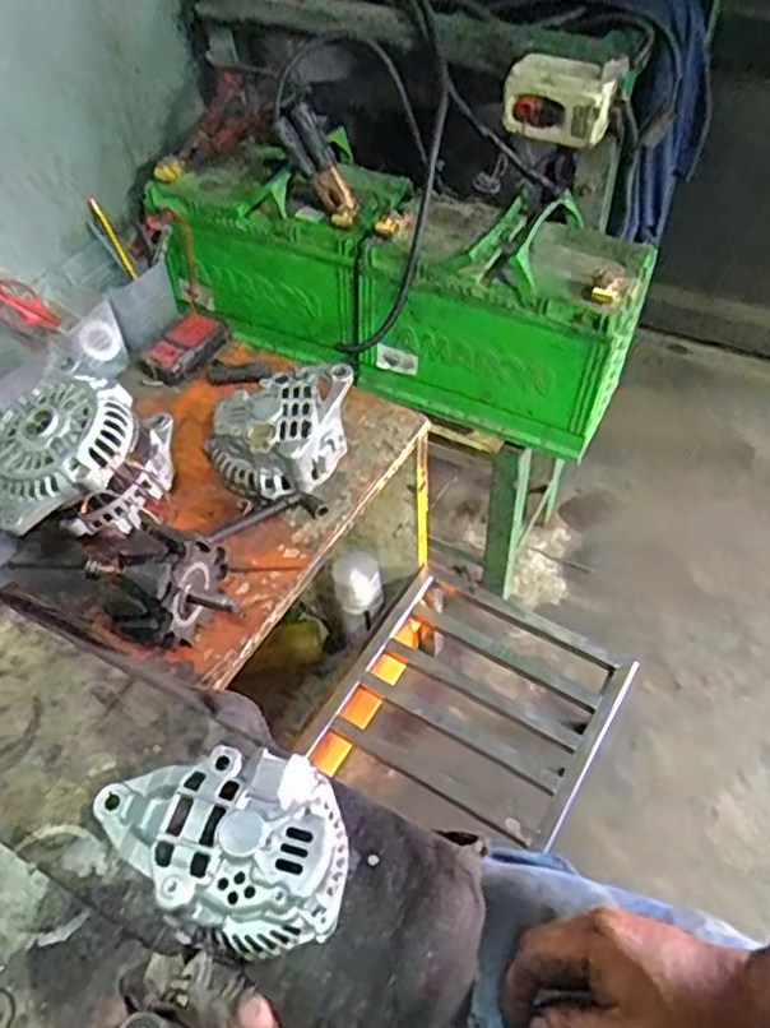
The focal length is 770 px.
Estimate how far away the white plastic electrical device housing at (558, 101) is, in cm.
77.1
